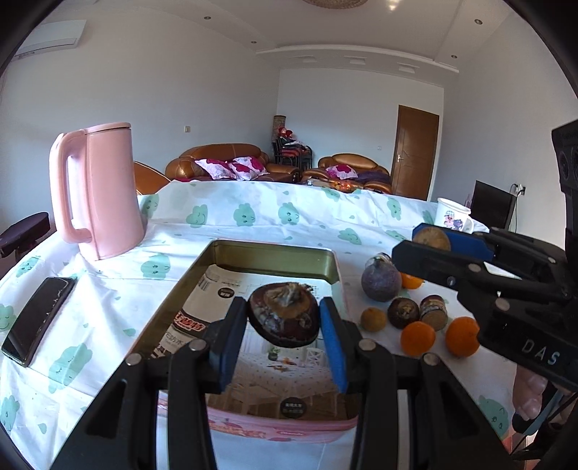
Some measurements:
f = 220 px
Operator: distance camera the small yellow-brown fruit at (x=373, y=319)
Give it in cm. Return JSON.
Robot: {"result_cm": 20}
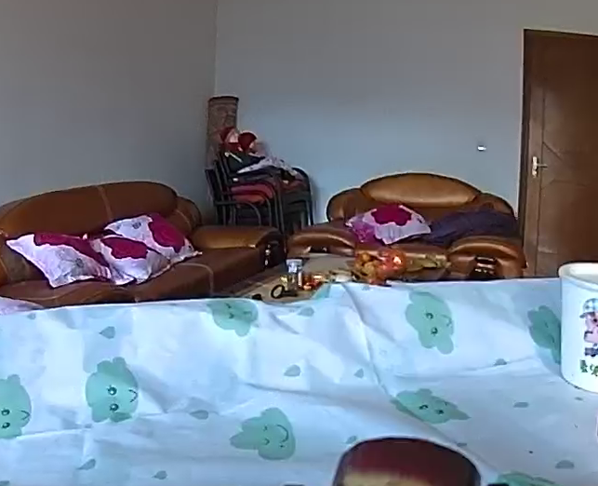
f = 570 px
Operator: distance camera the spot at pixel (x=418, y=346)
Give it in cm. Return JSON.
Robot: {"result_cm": 48}
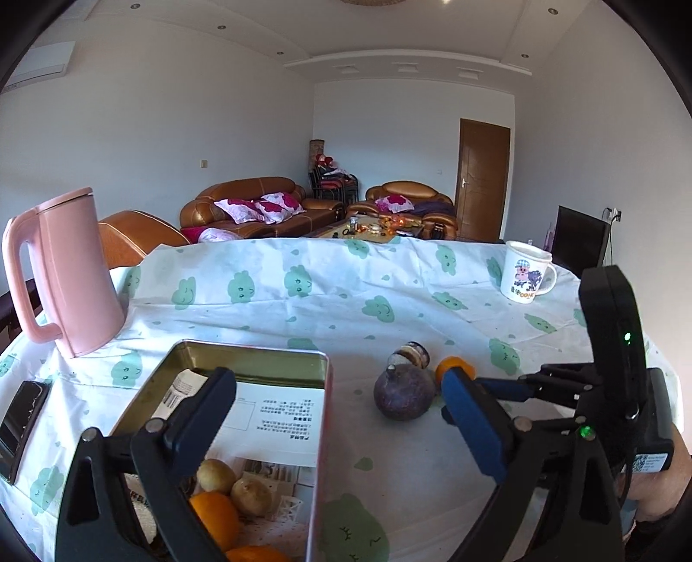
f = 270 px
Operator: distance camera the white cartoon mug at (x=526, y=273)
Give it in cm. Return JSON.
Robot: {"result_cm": 38}
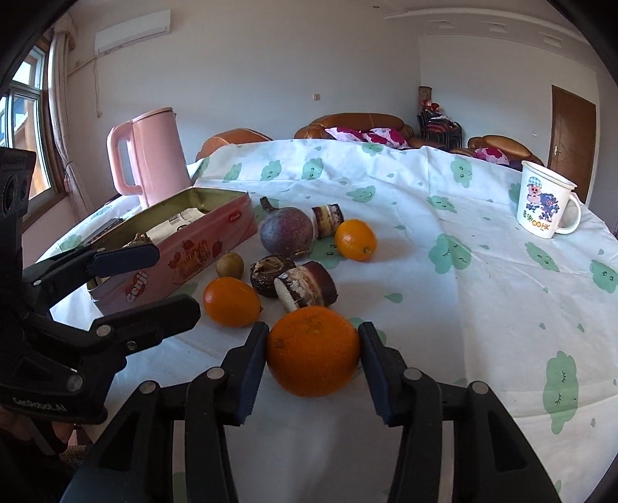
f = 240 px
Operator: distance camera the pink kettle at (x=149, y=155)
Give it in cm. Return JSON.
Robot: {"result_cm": 38}
